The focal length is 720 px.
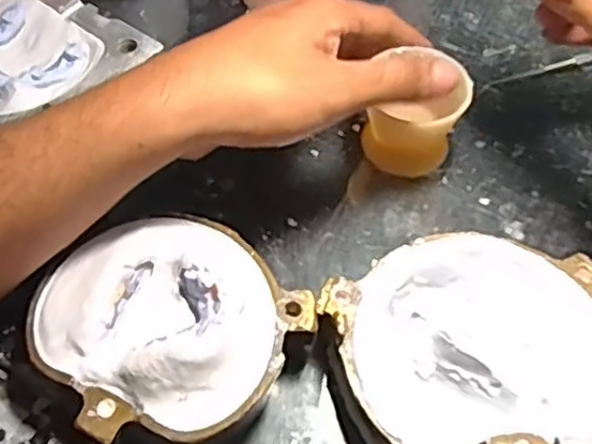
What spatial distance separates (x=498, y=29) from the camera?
0.441 metres

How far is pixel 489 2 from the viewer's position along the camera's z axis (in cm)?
45.3

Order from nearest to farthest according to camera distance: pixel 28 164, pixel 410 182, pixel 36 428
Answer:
1. pixel 28 164
2. pixel 36 428
3. pixel 410 182

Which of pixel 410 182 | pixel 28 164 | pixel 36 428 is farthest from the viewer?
pixel 410 182

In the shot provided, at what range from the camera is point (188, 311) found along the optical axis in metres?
0.311

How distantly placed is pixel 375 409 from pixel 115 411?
0.099m

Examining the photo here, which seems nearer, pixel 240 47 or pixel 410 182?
pixel 240 47

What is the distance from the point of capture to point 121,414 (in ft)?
0.941

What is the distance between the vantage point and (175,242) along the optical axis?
32.0 centimetres

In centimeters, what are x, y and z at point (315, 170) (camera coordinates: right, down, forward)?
(0.9, -2.9, 38.7)

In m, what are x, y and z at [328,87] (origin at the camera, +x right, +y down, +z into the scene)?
(0.013, -0.057, 0.299)

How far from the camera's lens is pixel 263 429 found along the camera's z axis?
12.16 inches

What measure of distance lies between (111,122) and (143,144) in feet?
0.051

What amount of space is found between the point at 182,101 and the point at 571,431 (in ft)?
0.608

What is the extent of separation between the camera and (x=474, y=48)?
17.06 inches

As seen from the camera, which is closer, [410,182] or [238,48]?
[238,48]

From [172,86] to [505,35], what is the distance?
244 millimetres

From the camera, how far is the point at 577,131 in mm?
399

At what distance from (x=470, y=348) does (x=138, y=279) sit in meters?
0.139

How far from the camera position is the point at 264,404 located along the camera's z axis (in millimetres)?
313

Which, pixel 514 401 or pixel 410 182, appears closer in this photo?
pixel 514 401

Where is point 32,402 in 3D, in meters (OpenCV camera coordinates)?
(-0.114, 0.077, 0.312)
